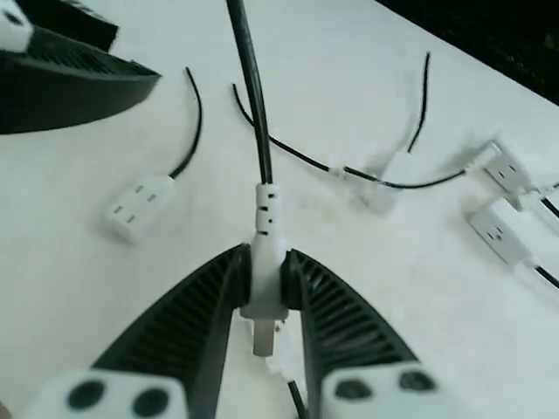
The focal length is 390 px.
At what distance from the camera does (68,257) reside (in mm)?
282

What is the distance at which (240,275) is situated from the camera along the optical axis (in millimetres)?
126

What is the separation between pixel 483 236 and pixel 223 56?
0.29m

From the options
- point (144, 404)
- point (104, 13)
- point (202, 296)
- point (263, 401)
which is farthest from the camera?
point (104, 13)

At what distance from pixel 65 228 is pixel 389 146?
276 mm

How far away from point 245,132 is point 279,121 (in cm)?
3.4

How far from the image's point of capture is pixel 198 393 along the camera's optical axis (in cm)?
7.9

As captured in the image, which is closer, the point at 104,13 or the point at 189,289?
the point at 189,289

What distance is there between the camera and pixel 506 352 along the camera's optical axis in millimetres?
289

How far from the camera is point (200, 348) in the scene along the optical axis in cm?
8.8

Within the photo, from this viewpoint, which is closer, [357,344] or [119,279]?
[357,344]

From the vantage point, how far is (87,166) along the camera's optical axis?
1.037ft

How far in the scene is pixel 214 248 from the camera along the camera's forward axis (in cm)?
29.8

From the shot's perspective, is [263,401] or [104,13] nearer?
[263,401]

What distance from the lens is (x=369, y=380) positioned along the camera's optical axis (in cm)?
7.7

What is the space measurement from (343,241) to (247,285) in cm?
18.9

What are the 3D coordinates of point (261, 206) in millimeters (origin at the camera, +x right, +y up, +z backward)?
(-10, 1, -138)

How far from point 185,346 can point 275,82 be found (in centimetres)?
33.1

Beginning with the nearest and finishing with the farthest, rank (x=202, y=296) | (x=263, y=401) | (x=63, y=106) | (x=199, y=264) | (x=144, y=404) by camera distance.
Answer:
(x=144, y=404) → (x=202, y=296) → (x=63, y=106) → (x=263, y=401) → (x=199, y=264)

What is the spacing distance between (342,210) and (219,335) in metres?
0.23

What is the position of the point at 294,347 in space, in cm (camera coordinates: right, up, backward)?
(0.4, -9.5, -27.2)

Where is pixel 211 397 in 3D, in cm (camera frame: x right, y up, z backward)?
(-1.8, -4.4, -9.3)

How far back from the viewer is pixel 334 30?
1.392 ft
